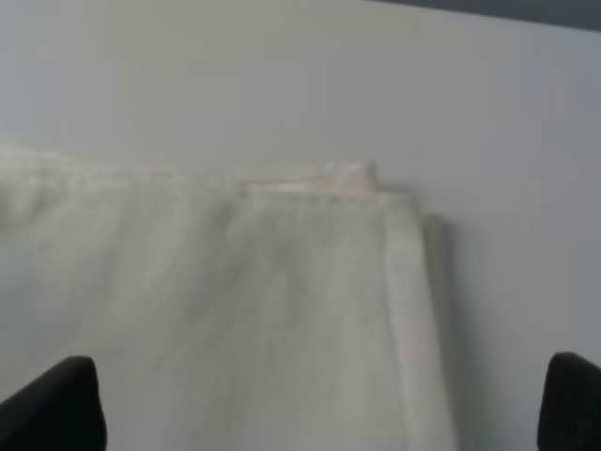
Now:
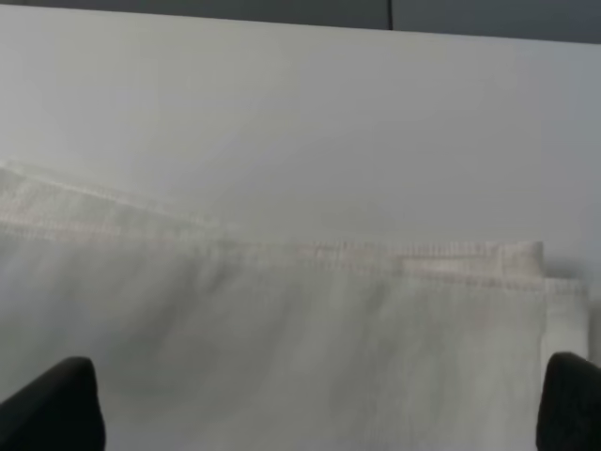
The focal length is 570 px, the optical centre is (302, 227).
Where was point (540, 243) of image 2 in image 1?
[373, 164]
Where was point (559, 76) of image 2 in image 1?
[384, 19]
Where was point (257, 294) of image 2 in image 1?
[86, 221]
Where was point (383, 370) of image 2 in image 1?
[229, 288]
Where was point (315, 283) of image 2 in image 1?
[154, 207]
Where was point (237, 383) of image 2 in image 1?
[63, 315]
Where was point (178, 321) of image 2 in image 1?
out of view
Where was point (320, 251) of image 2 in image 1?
[158, 175]
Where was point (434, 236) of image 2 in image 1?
[276, 158]
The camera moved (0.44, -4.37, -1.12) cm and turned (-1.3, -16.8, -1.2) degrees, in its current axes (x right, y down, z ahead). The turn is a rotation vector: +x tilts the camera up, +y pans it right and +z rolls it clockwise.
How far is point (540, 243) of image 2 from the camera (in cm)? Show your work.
In image 1: (373, 164)
Lens distortion: small
Without the rotation = (373, 164) rotated by (1.3, 16.8, 1.2) degrees = (557, 148)
Parallax in y = 148 − 243 = -95 px
Pixels from centre = 148 − 227 = -79 px
Depth = (focal length × move down − pixels from centre × move ahead) / parallax = (570 × (-4.37) − (-79) × (-1.12)) / (-95) = (-2490.9 − 88.48) / (-95) = -2579.38 / (-95) = 27.2 cm
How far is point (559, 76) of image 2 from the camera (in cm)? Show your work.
In image 1: (384, 19)
Lens distortion: small
Without the rotation = (384, 19) rotated by (1.3, 16.8, 1.2) degrees = (574, -12)
Parallax in y = -12 − 76 = -88 px
Pixels from centre = -12 − 227 = -239 px
Depth = (focal length × move down − pixels from centre × move ahead) / parallax = (570 × (-4.37) − (-239) × (-1.12)) / (-88) = (-2490.9 − 267.68) / (-88) = -2758.58 / (-88) = 31.3 cm
